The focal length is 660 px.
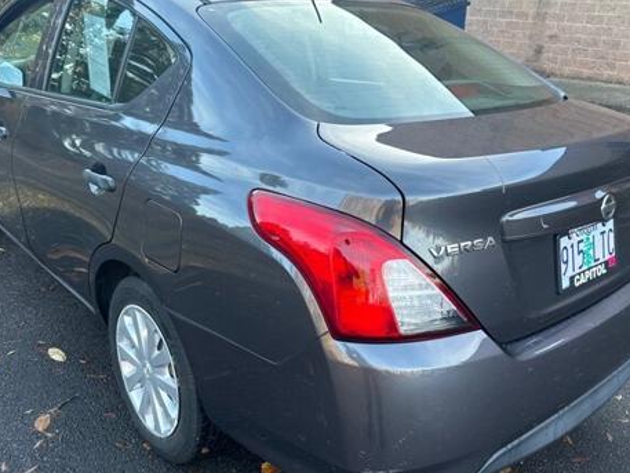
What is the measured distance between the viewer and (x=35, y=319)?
346cm

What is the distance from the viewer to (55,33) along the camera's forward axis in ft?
9.89

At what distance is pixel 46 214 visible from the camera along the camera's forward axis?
2.94 metres

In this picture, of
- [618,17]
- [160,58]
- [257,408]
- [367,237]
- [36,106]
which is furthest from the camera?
[618,17]

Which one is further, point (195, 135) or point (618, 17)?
point (618, 17)

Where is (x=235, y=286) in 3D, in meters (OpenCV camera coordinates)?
(-0.22, 0.14, 1.86)

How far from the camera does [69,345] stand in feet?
10.6

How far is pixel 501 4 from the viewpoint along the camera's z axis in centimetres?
1267

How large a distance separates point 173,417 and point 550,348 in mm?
1317

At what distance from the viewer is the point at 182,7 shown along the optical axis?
2.36m

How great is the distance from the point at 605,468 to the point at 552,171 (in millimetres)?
1287

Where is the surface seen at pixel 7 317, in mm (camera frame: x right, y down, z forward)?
(-1593, 422, 3468)

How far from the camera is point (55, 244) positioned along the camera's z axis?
9.63ft

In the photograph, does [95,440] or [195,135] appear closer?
[195,135]

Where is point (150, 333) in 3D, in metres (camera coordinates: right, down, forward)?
(-0.59, 0.35, 2.40)

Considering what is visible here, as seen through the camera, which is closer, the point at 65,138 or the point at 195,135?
the point at 195,135

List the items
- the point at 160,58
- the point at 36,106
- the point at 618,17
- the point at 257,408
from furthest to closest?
the point at 618,17 > the point at 36,106 > the point at 160,58 > the point at 257,408

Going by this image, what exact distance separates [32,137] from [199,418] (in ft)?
5.01

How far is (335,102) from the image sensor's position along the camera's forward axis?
82.5 inches

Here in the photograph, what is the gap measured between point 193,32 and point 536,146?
1.19 m

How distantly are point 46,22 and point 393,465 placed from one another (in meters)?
2.58

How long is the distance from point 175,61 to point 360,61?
0.65 m

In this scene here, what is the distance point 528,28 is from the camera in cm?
1232
